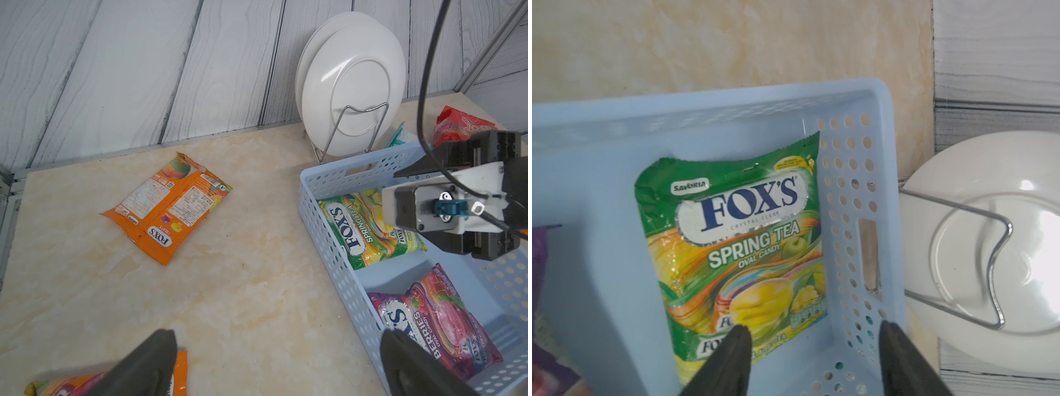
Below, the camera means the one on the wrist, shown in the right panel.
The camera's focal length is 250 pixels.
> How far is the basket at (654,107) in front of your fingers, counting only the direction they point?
approximately 0.025 m
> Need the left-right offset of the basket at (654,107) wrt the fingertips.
left: 0.056 m
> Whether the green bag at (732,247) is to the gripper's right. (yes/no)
no
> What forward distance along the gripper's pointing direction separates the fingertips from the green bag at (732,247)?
approximately 0.070 m
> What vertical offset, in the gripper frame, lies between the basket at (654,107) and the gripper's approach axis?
up: 0.071 m
